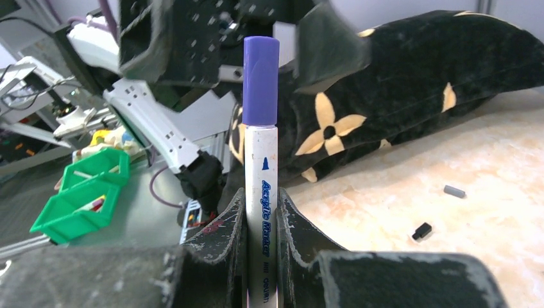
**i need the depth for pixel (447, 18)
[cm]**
53.8 cm from the camera.

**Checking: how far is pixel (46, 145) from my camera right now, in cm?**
It's 280.6 cm away.

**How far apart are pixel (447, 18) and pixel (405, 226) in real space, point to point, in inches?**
Close to 16.2 in.

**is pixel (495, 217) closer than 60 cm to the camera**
yes

